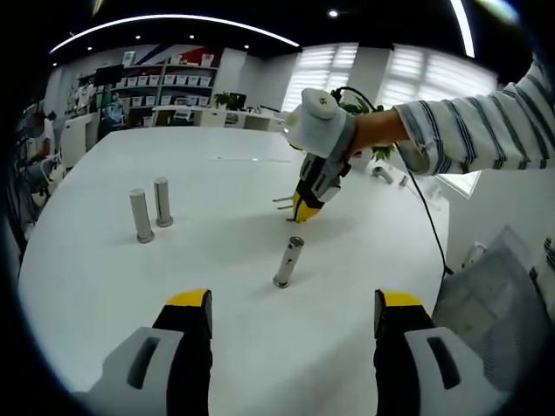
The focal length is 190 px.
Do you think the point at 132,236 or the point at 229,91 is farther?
the point at 229,91

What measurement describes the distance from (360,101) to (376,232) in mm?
724

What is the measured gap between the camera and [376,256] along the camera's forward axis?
0.895 ft

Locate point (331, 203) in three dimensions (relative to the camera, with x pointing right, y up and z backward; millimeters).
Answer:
(124, 11, -412)

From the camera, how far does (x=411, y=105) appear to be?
0.159 metres

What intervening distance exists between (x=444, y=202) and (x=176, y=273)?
174.3 centimetres

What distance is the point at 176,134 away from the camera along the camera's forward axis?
2.220 feet

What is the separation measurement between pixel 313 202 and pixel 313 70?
404.2 cm

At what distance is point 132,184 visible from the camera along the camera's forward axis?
28.1cm

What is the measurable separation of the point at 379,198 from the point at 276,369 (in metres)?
0.582

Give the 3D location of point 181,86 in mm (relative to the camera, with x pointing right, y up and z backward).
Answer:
(-2536, 3106, -3538)

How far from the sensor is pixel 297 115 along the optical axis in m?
0.191

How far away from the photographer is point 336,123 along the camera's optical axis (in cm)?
18.0

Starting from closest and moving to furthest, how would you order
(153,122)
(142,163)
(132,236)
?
(132,236)
(142,163)
(153,122)

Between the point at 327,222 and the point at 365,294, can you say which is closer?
the point at 365,294

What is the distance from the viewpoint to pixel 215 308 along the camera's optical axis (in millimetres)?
149

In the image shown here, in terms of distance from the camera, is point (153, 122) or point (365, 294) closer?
point (365, 294)

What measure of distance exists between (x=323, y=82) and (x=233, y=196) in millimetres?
3622

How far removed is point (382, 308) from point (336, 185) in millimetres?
186

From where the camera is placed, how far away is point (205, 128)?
0.903 m

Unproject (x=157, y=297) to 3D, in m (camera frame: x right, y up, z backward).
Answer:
(-0.118, -0.085, -0.136)

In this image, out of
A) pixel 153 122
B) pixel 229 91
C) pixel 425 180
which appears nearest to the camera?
pixel 425 180

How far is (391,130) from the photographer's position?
183 millimetres
